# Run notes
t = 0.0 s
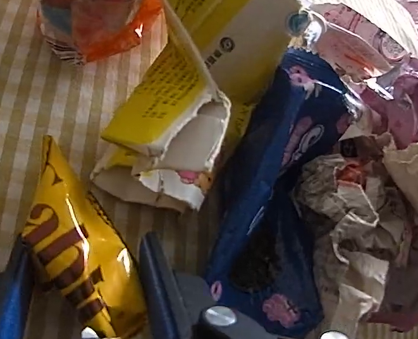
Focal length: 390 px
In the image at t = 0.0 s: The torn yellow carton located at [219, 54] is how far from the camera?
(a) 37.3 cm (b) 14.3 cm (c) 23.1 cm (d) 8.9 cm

(b)

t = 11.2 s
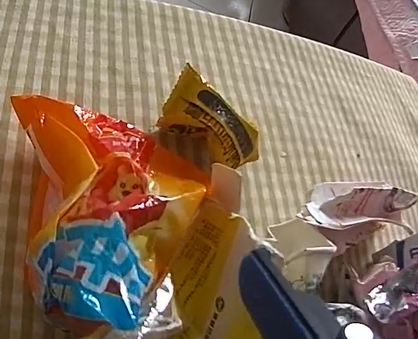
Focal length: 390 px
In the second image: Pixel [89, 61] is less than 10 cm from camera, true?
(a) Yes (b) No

(b)

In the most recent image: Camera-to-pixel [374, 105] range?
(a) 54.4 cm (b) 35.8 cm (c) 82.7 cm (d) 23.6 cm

(b)

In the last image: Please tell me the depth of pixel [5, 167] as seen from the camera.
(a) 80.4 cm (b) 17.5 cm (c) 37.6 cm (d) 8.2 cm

(b)

